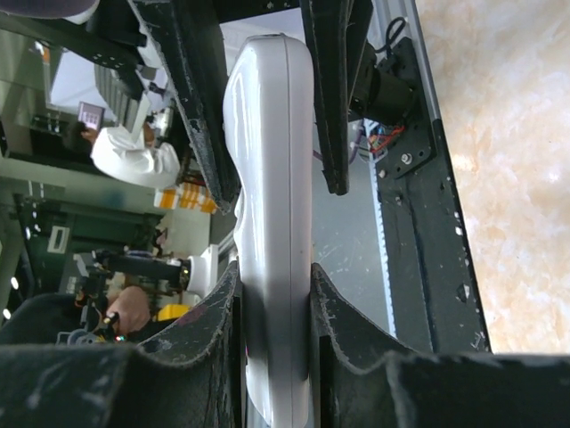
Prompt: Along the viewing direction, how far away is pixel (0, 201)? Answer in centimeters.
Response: About 457.7 cm from the camera.

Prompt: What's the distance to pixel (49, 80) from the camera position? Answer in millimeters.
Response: Somewhere near 3440 mm.

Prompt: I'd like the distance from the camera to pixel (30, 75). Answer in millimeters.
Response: About 4043 mm.

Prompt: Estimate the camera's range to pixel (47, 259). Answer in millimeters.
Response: Roughly 4831 mm from the viewpoint.

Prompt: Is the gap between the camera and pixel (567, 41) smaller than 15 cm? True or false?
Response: false

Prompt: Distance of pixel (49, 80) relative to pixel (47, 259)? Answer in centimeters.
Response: Just about 239.9 cm.

